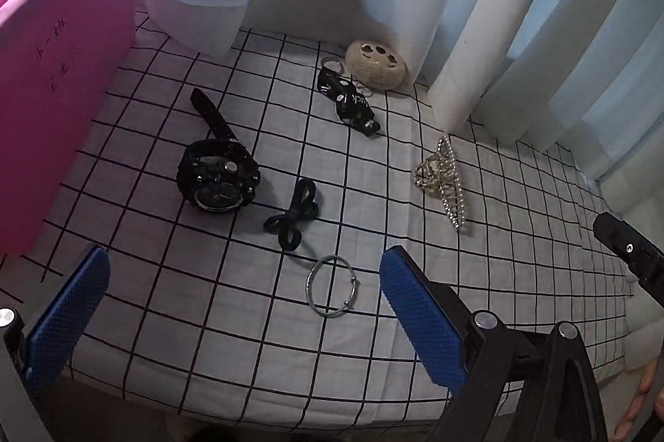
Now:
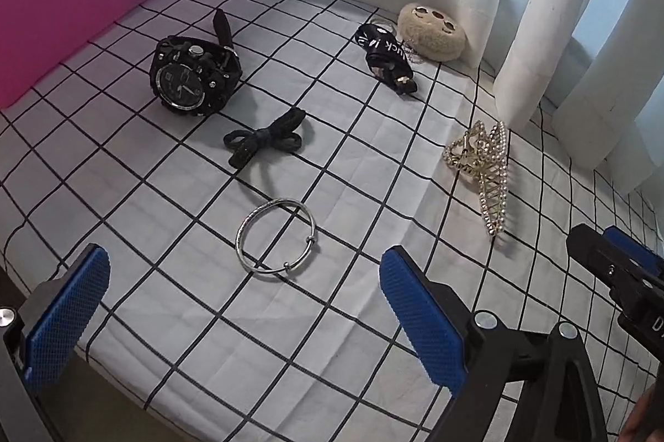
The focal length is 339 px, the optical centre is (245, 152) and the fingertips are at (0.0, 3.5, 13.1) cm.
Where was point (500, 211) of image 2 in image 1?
[460, 206]
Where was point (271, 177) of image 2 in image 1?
[308, 243]
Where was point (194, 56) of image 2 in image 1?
[231, 173]
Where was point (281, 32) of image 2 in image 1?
[256, 98]
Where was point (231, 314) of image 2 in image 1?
[326, 347]
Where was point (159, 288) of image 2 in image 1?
[273, 355]
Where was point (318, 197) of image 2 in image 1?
[344, 246]
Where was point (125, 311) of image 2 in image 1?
[261, 381]
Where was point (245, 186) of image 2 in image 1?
[295, 257]
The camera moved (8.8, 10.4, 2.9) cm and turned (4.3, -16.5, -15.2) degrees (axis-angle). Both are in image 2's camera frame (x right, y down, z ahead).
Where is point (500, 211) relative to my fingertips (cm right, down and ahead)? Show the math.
Same point in image 1: (460, 206)
Lens distortion: too large to triangulate
Estimated depth ~ 18.6 cm
Right of the camera ~ 17.9 cm
Down from the camera ~ 4.1 cm
Offset = (right, down, depth) - fingertips = (17.9, 4.1, 18.6) - (0.0, 3.5, 13.1) = (17.9, 0.6, 5.5) cm
Between the fingers? no
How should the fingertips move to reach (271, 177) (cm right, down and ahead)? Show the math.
Same point in image 1: (308, 243)
Lens distortion: small
With the camera's turn undone = (308, 243) rotated by (-4.3, 16.5, 15.2) degrees = (386, 310)
Shift in y = 310 - 177 = 133 px
Pixels from centre = 310 - 152 = 158 px
Depth = (focal length * move down - pixels from centre * move ahead) / shift = (339 * 10.4 - 158 * 2.9) / 133 = (3525.6 - 458.2) / 133 = 3067.4 / 133 = 23.1 cm
Right of the camera = (x - centre x) * depth / focal length = (271 - 245) * 23.1 / 339 = 1.8 cm
Down from the camera = (y - centre y) * depth / focal length = (177 - 152) * 23.1 / 339 = 1.7 cm
Offset = (right, down, depth) - fingertips = (1.8, 1.7, 23.1) - (0.0, 3.5, 13.1) = (1.8, -1.8, 10.0) cm
Between the fingers? no
